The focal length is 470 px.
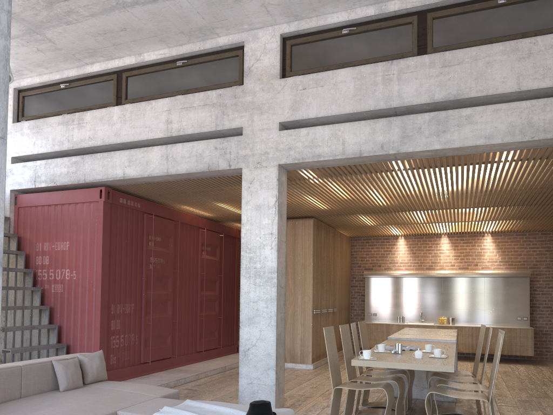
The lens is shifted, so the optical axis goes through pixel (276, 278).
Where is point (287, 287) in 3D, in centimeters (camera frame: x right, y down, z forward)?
(24, 19, 1025)

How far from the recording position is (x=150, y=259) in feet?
27.8

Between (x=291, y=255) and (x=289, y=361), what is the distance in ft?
7.47

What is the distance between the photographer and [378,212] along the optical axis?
9.65 m

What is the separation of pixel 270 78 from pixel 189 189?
237 cm

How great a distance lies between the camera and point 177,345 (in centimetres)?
936

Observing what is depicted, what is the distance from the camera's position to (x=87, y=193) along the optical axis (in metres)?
7.49

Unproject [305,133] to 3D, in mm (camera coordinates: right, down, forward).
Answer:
(378, -1870, 6083)

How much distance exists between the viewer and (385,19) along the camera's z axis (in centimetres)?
586

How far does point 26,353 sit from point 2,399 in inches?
135

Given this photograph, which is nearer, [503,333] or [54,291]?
[503,333]

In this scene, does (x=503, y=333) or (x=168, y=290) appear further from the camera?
(x=168, y=290)

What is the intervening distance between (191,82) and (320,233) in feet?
15.6

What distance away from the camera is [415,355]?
512 cm

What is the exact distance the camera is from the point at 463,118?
213 inches

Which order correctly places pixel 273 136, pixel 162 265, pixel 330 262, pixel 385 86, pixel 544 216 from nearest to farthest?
pixel 385 86, pixel 273 136, pixel 162 265, pixel 544 216, pixel 330 262

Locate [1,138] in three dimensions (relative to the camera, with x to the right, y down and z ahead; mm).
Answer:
(-776, -395, 1335)

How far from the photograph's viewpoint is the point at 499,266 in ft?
40.6

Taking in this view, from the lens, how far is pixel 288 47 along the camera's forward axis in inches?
248

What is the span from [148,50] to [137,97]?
682 mm

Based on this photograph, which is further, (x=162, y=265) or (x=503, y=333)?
(x=162, y=265)

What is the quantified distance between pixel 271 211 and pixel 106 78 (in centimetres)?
363

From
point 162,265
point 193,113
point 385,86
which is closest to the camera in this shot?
point 385,86
